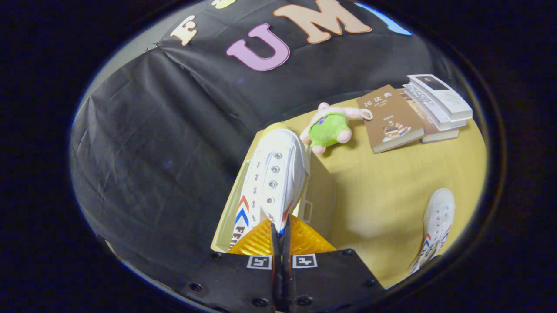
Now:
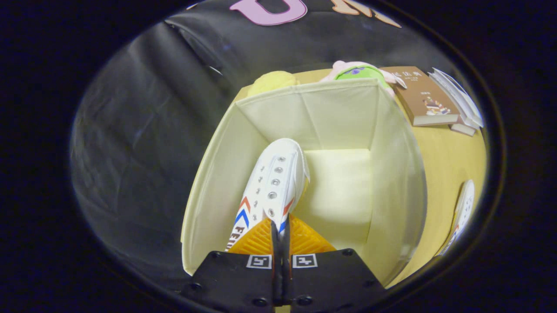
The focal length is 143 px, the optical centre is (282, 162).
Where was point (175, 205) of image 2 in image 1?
[210, 226]
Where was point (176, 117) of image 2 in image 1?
[209, 158]
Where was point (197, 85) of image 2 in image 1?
[222, 131]
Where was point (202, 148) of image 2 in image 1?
[232, 182]
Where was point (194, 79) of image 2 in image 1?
[218, 126]
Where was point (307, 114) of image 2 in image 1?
hidden
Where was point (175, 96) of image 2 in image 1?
[205, 141]
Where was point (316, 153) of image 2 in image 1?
hidden
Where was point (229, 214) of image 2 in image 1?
hidden
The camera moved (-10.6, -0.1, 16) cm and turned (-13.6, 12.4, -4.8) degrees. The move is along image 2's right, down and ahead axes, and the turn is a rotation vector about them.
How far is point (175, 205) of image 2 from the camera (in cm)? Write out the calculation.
In image 1: (210, 226)
Lens distortion: too large to triangulate
Estimated depth ≈ 50.3 cm
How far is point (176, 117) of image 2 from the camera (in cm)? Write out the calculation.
In image 1: (209, 158)
Lens distortion: too large to triangulate
Estimated depth ≈ 53.1 cm
